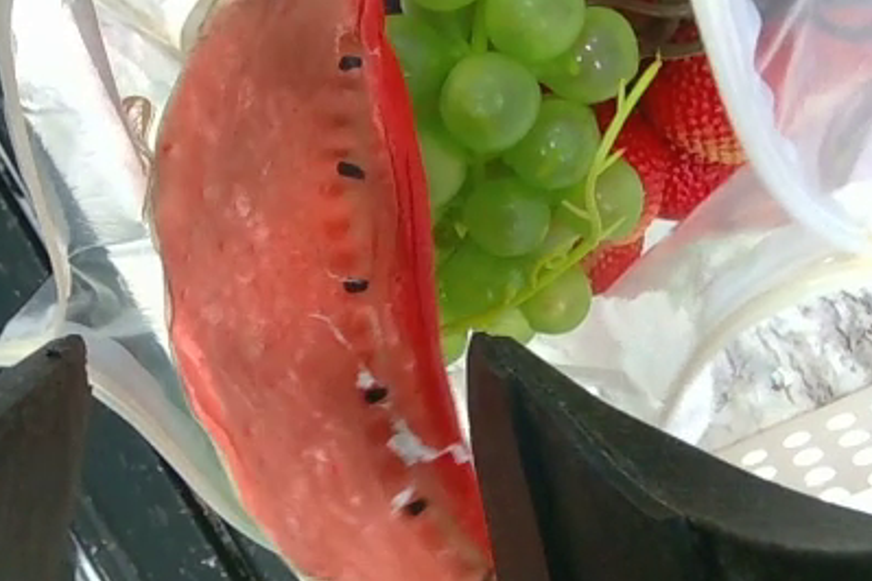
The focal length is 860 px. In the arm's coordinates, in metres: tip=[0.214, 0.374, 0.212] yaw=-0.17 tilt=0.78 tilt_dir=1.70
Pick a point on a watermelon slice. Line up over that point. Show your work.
Watermelon slice: at (287, 204)
Spot straight below the gripper: (300, 338)
Error right in the image ≈ -0.002 m
Error up in the image ≈ 0.025 m
Image right, in the arm's axes = (cos(yaw), sin(yaw)) = (cos(-0.17), sin(-0.17)) = (0.986, -0.169)
Image up, in the arm's axes = (-sin(yaw), cos(yaw)) = (0.169, 0.986)
Move = error right * image right + error up * image up = -0.002 * (0.986, -0.169) + 0.025 * (0.169, 0.986) = (0.002, 0.025) m
New position = tip + move = (0.214, 0.374) + (0.002, 0.025) = (0.216, 0.399) m
Distance to move = sqrt(0.002^2 + 0.025^2) = 0.025 m
Lined up already (within 0.02 m)? 0.025 >= 0.02, so no
